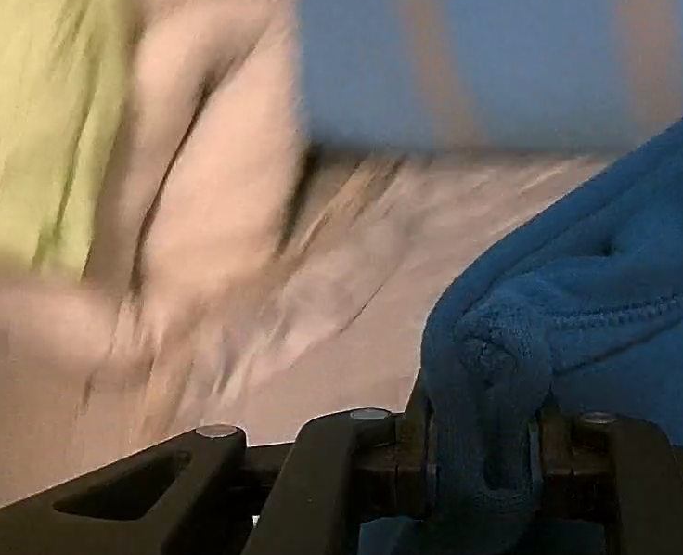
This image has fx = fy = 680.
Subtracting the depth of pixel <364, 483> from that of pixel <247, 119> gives 577 mm.
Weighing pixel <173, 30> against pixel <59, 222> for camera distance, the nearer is pixel <59, 222>.
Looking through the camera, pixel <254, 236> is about 679 mm away.
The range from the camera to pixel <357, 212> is 676 mm.
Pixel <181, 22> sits 637 mm from the camera.
